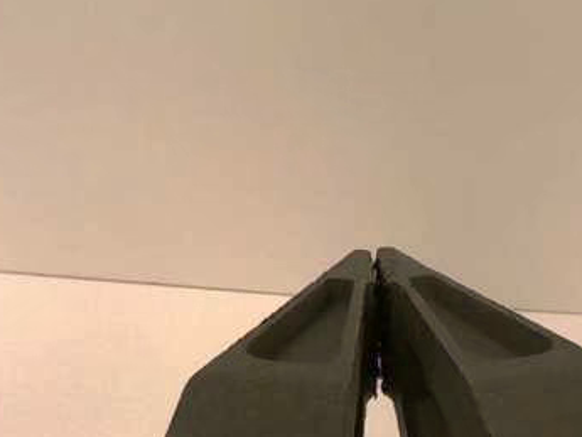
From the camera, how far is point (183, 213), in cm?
65 centimetres
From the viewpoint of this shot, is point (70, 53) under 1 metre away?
yes
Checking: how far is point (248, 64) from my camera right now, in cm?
55 centimetres
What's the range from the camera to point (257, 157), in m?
0.60 metres
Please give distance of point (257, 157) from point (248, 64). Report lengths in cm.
8 centimetres
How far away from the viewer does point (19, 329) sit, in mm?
660 millimetres
